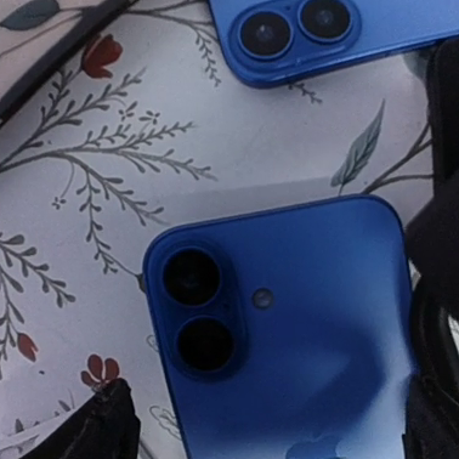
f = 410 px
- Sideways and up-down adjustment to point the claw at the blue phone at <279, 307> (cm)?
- right 0.2 cm and up 1.7 cm
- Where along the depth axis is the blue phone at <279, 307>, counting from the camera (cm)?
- ~10.2 cm
